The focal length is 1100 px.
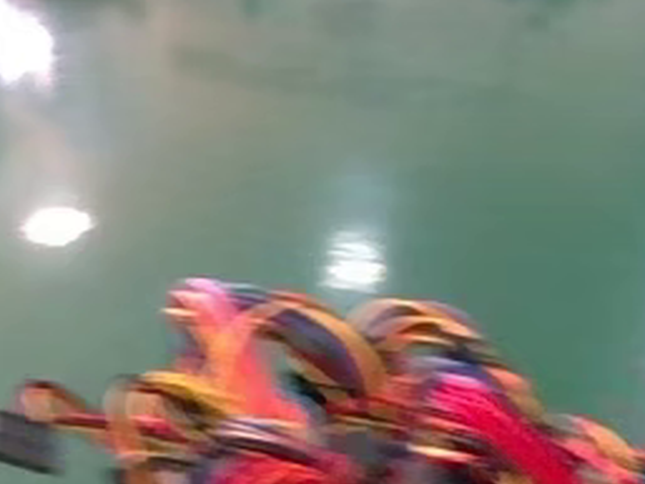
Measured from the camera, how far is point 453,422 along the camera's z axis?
31.4cm

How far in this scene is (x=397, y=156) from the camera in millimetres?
2868

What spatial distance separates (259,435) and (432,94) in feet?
9.678

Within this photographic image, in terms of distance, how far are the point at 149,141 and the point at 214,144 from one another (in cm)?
18.1

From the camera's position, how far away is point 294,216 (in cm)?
260.3

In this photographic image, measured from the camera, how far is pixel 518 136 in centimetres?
295.0

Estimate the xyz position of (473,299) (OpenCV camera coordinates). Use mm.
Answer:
(308, 125, 2300)

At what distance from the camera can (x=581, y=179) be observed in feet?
8.997

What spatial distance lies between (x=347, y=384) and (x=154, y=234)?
7.149 feet

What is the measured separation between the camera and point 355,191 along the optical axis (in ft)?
8.898

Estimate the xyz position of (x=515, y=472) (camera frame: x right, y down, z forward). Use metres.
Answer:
(0.055, 0.066, 0.310)

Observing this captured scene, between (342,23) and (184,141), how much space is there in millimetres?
970

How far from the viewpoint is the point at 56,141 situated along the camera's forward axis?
2986 millimetres

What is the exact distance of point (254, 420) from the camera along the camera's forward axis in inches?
12.53

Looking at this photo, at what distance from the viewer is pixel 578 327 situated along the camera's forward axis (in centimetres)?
221.3

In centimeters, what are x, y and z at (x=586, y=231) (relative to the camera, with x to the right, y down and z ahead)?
(59.0, -1.5, 253.6)

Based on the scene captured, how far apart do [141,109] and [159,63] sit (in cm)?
33.9
